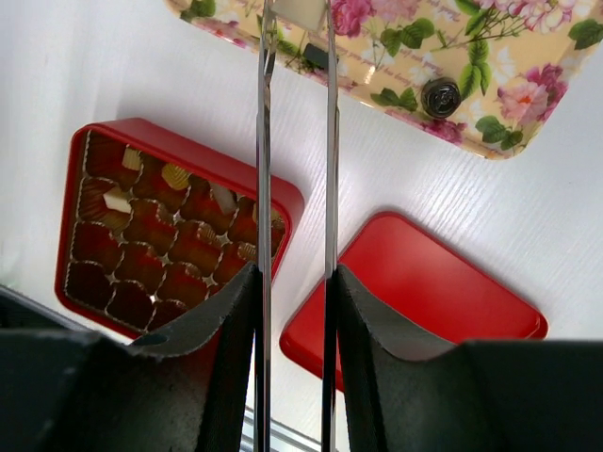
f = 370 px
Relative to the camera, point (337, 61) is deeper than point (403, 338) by 7.8 inches.
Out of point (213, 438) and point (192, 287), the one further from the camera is point (192, 287).
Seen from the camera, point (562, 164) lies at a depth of 10.8 inches.
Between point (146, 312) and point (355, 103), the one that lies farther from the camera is point (146, 312).
